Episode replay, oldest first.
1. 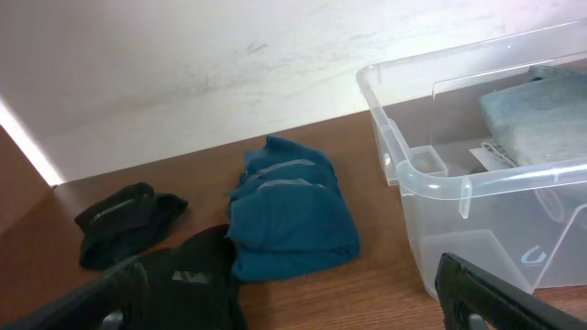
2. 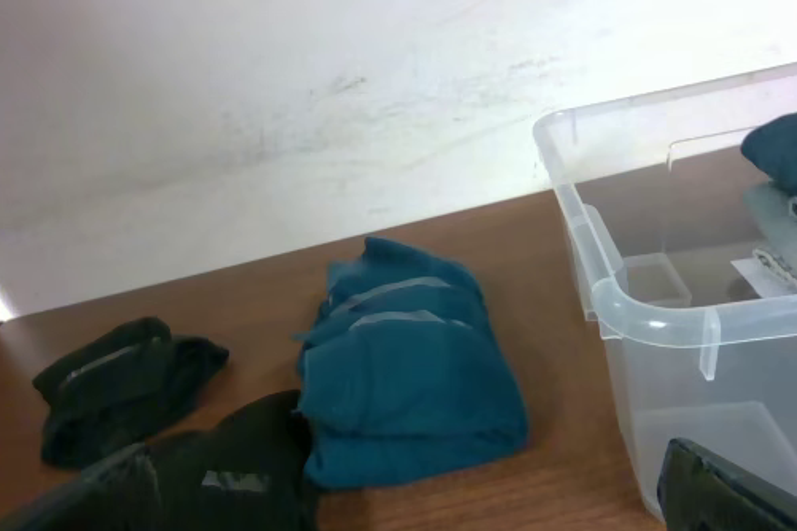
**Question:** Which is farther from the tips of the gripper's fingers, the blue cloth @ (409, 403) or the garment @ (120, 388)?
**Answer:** garment

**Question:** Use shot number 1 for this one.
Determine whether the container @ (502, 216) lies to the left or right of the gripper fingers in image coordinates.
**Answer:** right

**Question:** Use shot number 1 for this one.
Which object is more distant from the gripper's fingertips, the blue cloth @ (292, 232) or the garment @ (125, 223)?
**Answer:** garment

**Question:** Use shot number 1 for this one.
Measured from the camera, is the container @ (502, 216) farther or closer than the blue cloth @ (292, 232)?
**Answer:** closer

